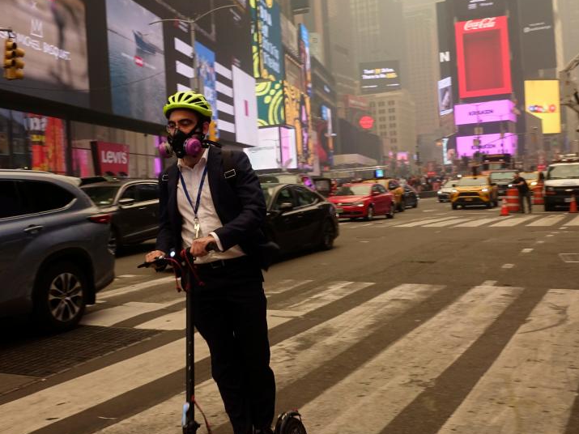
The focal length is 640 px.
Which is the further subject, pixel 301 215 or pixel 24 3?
pixel 24 3

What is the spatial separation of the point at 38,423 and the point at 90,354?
1.73 m

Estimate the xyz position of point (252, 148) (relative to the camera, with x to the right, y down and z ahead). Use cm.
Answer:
(-402, -735, 6939)

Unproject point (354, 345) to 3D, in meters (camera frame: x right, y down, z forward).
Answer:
(0.59, 1.16, 5.81)

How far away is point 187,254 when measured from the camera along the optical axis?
286 cm

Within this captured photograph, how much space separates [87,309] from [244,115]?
59501mm

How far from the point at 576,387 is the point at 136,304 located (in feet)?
17.9

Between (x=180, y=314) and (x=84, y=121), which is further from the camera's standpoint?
(x=84, y=121)

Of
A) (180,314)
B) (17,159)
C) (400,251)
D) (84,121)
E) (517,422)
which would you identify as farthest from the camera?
(84,121)

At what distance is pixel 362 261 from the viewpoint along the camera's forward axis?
459 inches

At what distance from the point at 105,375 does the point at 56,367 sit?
0.61 m

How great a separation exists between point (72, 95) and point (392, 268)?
27249 mm

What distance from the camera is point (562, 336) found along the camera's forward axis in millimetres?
5895

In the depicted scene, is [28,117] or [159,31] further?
[159,31]

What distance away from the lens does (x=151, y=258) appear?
295 cm

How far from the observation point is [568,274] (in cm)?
929

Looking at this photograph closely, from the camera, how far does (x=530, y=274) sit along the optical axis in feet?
31.1

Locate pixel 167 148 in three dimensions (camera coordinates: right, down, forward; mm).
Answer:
(-590, -329, 3103)

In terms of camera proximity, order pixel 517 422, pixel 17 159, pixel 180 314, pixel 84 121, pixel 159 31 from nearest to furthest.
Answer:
pixel 517 422 < pixel 180 314 < pixel 17 159 < pixel 84 121 < pixel 159 31

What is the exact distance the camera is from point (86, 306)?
766cm

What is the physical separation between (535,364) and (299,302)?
3445 millimetres

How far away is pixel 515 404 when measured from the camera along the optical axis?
421 centimetres

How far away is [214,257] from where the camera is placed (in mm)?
3053
